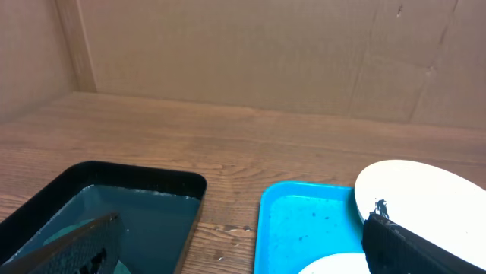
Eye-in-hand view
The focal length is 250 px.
What is the forward (approach-axis) distance from the jaw tips to the black tray at pixel (159, 215)? 0.159 meters
The white plate at pixel (434, 202): how far in front of the fingers, along the direction the hand points? 0.189 meters
For alignment with the black tray at pixel (159, 215), what lateral step should the arm take? 0.104 meters left
Should the end effector go left or right so it's aligned with the white plate at pixel (434, 202)? Right
